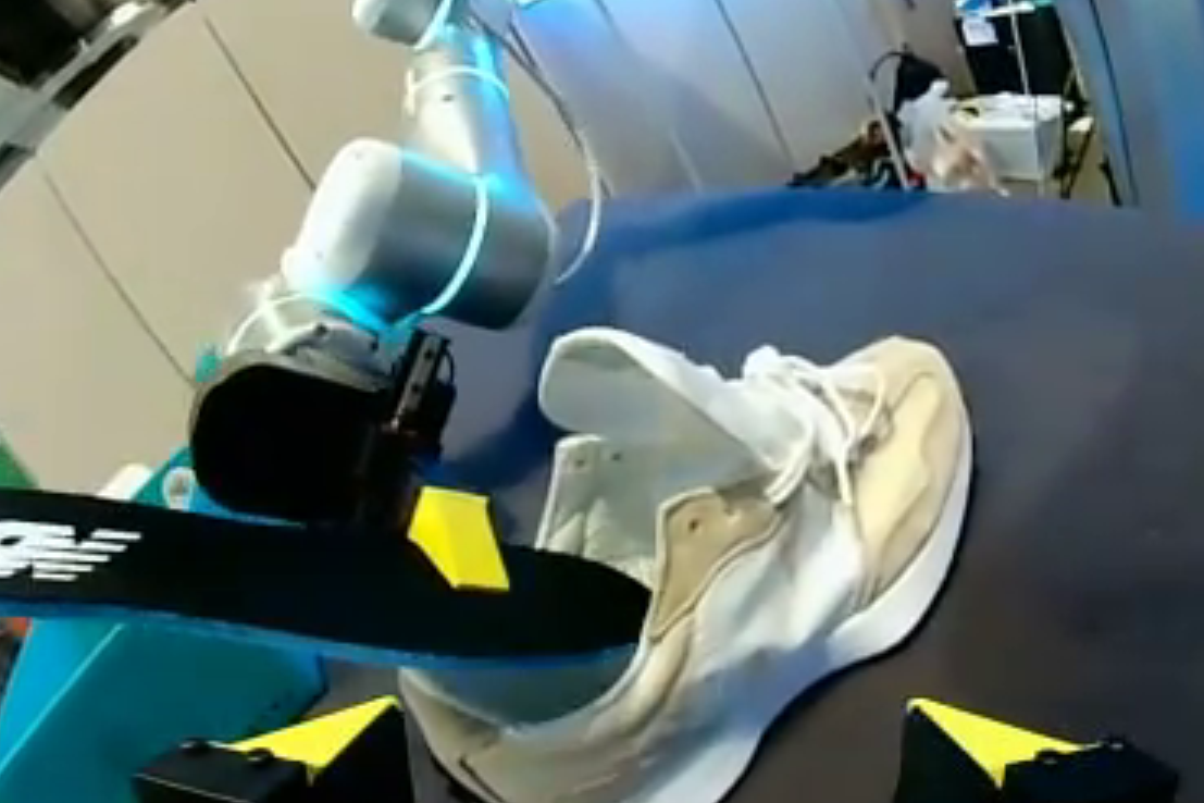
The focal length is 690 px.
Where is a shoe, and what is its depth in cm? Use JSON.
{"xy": [784, 501], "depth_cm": 23.7}
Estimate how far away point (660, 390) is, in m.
0.231
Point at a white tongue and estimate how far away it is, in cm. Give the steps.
Pixel: (618, 386)
Opposite edges: (545, 363), (783, 444)
Apparent span = √((783 - 545)² + (444 - 363)²) = 251 px
Real span ≈ 8.8 cm
Distance from the camera = focal length · real span / apparent span = 690 · 8.8 / 251 = 24.2 cm
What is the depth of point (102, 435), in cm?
192.9
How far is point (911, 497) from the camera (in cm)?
26.5
